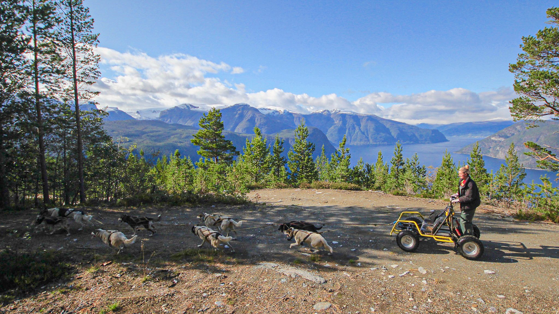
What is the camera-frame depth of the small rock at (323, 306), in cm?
401.6
